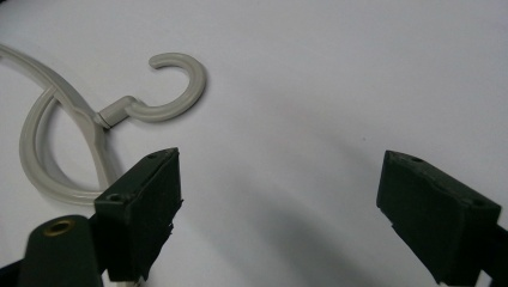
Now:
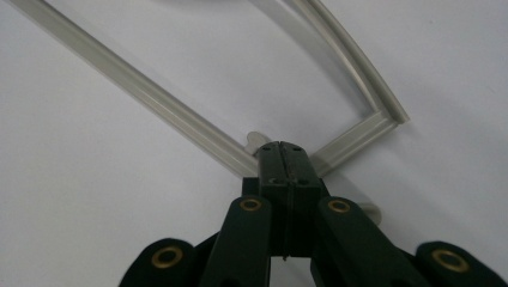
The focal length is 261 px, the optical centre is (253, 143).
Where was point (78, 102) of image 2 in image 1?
hidden
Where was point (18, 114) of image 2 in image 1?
[17, 241]
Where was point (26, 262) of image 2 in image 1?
out of view
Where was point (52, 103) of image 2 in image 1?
hidden
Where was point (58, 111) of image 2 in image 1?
hidden
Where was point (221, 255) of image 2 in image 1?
on the gripper
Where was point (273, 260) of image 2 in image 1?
out of view
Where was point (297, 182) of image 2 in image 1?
on the gripper
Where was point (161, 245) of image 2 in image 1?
on the gripper
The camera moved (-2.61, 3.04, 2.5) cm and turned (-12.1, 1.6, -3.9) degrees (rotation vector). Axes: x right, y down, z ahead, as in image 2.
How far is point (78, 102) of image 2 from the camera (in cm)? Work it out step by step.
In image 1: hidden, so can't triangulate
Depth by eye ≈ 13.2 cm
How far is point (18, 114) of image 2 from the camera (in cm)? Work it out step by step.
In image 1: (17, 241)
Lens distortion: small
With the camera's turn undone = (17, 241) rotated by (12.1, -1.6, 3.9) degrees = (11, 168)
Parallax in y = 168 - 114 = 54 px
Pixels from centre = 168 - 143 = 25 px
Depth = (focal length × move down - pixels from centre × move ahead) / parallax = (261 × 3.04 - 25 × 2.5) / 54 = (793.44 - 62.5) / 54 = 730.94 / 54 = 13.5 cm
